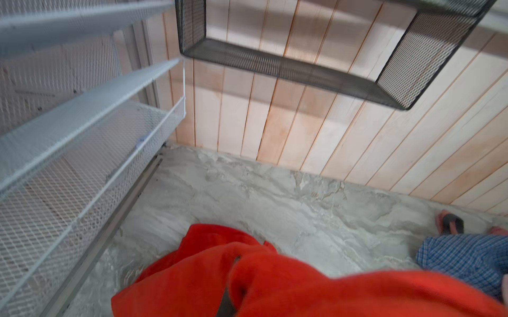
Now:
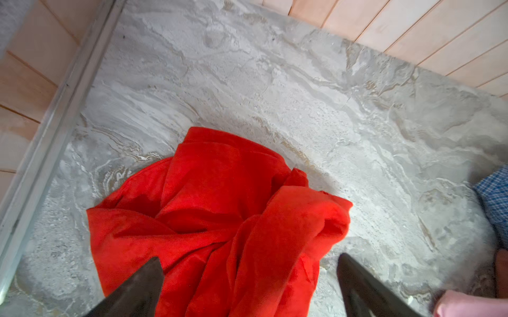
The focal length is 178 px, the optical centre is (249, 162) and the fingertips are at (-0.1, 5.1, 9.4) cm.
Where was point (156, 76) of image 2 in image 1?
[173, 200]
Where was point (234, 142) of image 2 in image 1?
[222, 231]
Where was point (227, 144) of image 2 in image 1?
[216, 233]
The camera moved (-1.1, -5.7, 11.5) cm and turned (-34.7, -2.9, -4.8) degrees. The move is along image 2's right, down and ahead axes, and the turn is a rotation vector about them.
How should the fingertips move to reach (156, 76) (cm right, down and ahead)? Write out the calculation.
Same point in image 1: (173, 200)
Lens distortion: small
Without the rotation = (173, 200) rotated by (34.7, 2.9, 4.8) degrees = (181, 81)
Shift in x = 181 - 156 = 25 px
Pixels from centre = 181 - 249 = -68 px
Depth = (focal length × move right - pixels from centre × move ahead) / shift = (178 × (-1.1) - (-68) × 11.5) / 25 = (-195.8 - (-782)) / 25 = 586.2 / 25 = 23.4 cm
Right of the camera ≈ -12.2 cm
Down from the camera ≈ -10.6 cm
From the fingertips = (right, down, depth) - fingertips = (-12.2, -10.6, 23.4) - (-0.1, 5.1, 9.4) = (-12.1, -15.7, 14.0) cm
Between the fingers? no
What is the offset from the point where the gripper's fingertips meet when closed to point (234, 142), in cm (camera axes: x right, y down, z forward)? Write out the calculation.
Same point in image 1: (222, 231)
Lens distortion: small, but non-square pixels can throw off triangulation
Depth ≈ 22.6 cm
Right of the camera = (x - centre x) × depth / focal length = (234 - 249) × 22.6 / 178 = -1.9 cm
Down from the camera = (y - centre y) × depth / focal length = (142 - 162) × 22.6 / 178 = -2.5 cm
From the fingertips = (right, down, depth) - fingertips = (-1.9, -2.5, 22.6) - (-0.1, 5.1, 9.4) = (-1.8, -7.6, 13.2) cm
Between the fingers? no
